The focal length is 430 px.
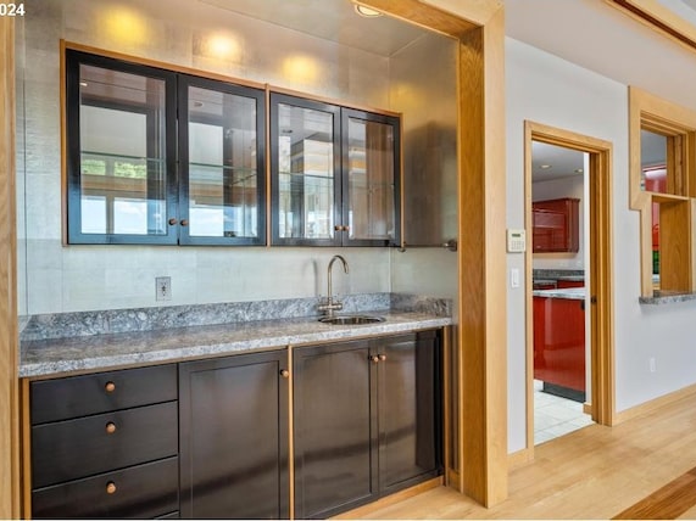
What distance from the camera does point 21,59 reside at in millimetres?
1858

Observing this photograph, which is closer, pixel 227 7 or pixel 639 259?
pixel 227 7

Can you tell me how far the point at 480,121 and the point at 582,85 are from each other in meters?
1.43

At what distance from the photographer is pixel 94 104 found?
2.00 metres

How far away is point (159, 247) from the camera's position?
89.6 inches

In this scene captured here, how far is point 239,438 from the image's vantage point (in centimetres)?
187

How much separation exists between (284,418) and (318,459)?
0.29 meters

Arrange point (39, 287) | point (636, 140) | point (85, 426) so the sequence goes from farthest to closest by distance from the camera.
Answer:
point (636, 140), point (39, 287), point (85, 426)

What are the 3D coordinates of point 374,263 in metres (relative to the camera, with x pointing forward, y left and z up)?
(2.98, -0.19, -0.02)

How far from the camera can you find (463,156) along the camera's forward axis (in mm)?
2329

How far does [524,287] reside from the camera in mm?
2715

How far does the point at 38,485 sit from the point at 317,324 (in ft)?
4.29

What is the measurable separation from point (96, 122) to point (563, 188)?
636cm

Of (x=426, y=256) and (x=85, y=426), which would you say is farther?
(x=426, y=256)

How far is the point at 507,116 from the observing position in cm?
265

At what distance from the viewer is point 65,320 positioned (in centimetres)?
203

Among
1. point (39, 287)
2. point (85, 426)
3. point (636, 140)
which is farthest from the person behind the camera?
point (636, 140)

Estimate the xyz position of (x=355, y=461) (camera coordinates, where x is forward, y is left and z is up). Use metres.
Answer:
(2.16, -0.04, -1.01)

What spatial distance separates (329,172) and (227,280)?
881mm

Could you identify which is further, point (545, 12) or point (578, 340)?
point (578, 340)

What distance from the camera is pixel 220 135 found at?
2281 mm

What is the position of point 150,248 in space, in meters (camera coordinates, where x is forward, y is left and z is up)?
(2.25, 1.02, 0.06)

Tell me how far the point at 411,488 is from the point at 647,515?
1.15m
